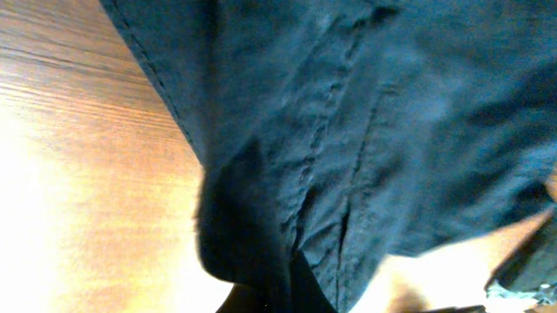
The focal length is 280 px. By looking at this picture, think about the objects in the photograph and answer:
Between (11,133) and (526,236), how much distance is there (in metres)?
0.67

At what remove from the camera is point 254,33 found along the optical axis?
0.553 feet

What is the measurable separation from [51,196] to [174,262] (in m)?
0.11

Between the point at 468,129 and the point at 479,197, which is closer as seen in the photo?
the point at 468,129

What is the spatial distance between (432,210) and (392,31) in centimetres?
22.8

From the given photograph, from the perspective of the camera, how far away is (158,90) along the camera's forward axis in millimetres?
168

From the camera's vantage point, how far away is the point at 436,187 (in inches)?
12.60

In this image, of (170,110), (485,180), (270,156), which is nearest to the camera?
(170,110)

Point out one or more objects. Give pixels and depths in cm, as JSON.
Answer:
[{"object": "navy cloth", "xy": [392, 113], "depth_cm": 24.8}]

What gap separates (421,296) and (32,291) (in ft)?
1.67

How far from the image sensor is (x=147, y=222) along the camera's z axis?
0.22m

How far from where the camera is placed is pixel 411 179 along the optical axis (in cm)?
29.8

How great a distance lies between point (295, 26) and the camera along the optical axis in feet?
0.57

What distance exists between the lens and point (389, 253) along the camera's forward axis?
35.2cm

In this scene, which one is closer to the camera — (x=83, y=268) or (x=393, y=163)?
(x=83, y=268)

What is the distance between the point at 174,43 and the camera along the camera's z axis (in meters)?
0.16

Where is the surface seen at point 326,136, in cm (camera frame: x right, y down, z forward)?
(3.8, -1.6, 23.1)

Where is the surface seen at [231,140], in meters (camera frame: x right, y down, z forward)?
(-0.034, -0.011, 0.196)
